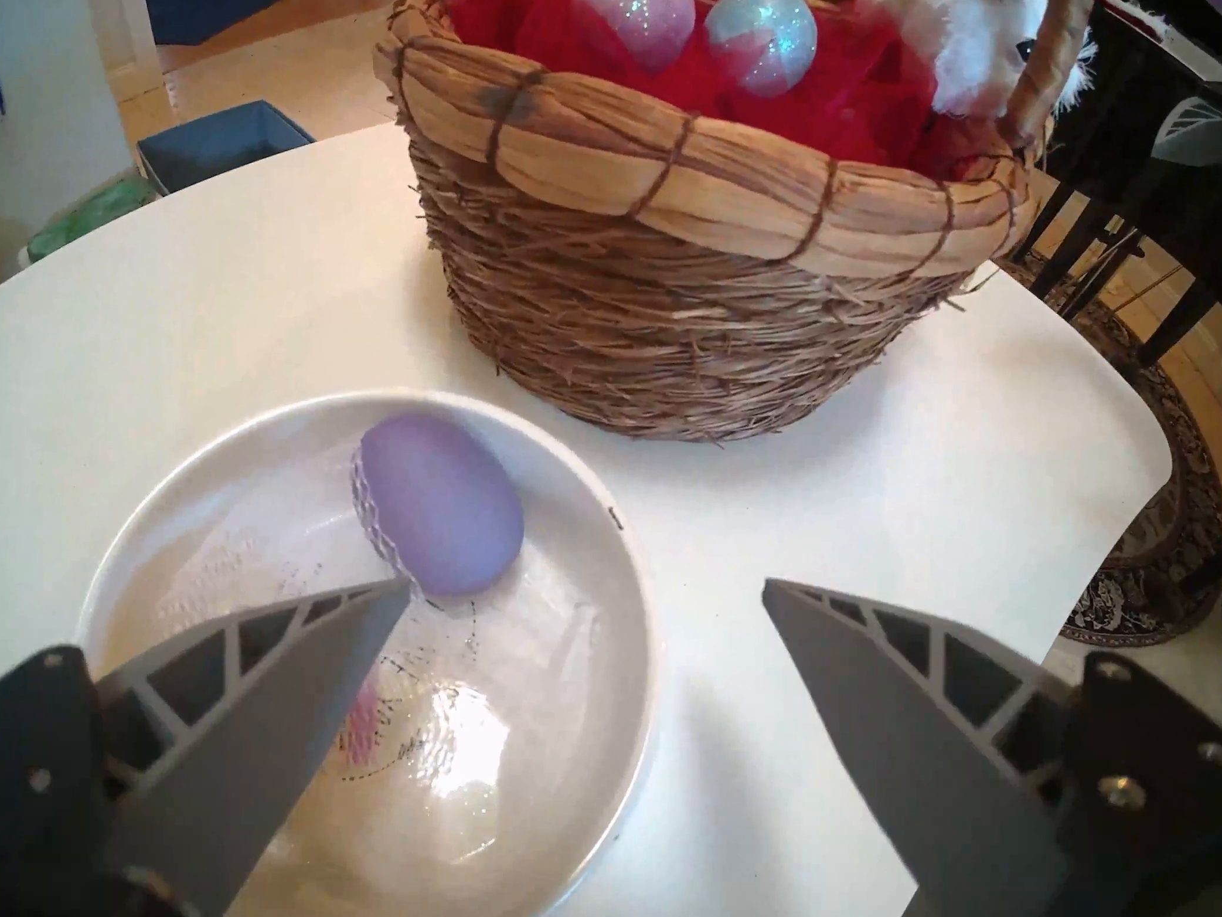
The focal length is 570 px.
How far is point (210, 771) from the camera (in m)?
0.060
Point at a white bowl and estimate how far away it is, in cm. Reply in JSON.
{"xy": [566, 728], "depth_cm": 14.5}
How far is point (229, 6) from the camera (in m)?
2.486
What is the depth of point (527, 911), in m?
0.097
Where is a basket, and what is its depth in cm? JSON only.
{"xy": [657, 273], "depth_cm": 15.3}
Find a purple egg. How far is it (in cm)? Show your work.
Pixel: (445, 505)
Edge pixels: (367, 430), (503, 576)
Span in pixels = sqrt((503 - 367)**2 + (576 - 430)**2) = 200 px
True span ~ 5.3 cm
Depth = focal length * true span / span in pixels = 570 * 5.3 / 200 = 15.1 cm
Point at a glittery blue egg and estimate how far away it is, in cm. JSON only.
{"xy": [762, 37], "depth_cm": 17.4}
